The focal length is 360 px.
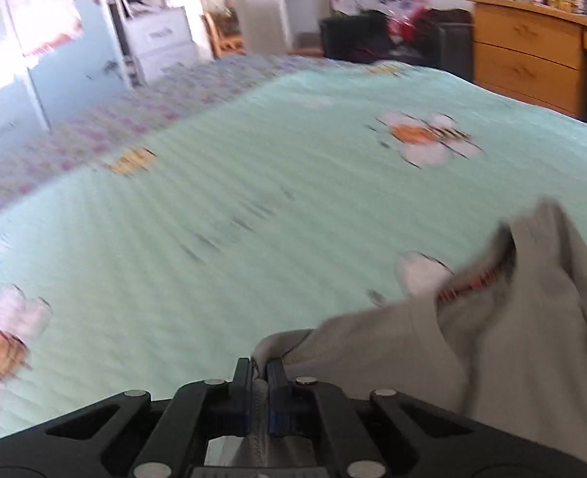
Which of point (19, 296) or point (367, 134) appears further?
point (367, 134)

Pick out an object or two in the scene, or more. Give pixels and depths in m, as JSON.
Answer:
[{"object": "wooden dresser", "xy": [528, 59], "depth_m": 0.938}, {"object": "garment", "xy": [523, 338], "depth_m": 0.156}]

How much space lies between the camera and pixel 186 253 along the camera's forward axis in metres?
0.291

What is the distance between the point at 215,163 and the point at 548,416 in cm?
41.4

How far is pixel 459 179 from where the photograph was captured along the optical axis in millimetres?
332

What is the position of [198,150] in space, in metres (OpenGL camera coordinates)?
(-0.129, 0.124, -0.481)

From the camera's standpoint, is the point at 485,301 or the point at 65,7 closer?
the point at 485,301

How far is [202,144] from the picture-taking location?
496 millimetres

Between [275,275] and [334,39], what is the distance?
5.042 ft

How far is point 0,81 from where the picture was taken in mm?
1336

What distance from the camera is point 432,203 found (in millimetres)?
304

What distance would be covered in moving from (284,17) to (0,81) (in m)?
1.778

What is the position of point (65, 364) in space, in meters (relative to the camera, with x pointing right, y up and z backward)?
(-0.158, -0.085, -0.206)

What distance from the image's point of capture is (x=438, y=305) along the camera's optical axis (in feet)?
0.638

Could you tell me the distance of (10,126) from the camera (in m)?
1.473

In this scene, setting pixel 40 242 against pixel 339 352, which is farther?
pixel 40 242

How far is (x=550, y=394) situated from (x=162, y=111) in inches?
32.42

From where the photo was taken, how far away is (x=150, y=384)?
0.623ft
